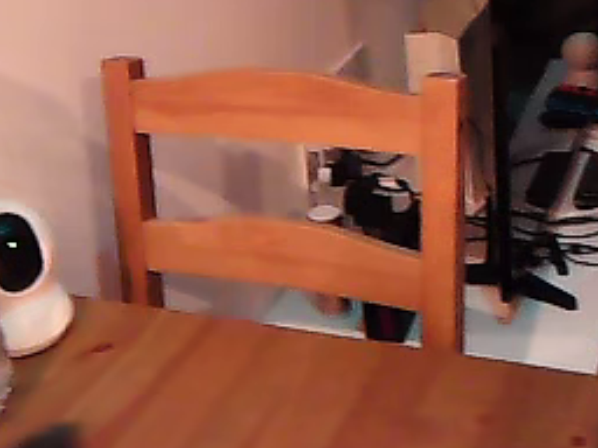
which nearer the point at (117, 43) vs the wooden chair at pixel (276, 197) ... The point at (117, 43)
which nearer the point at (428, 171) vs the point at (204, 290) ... The point at (428, 171)
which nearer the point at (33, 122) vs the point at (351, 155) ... The point at (33, 122)
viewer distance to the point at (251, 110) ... 88.6 cm
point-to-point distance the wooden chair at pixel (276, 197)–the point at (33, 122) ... 52.7 cm
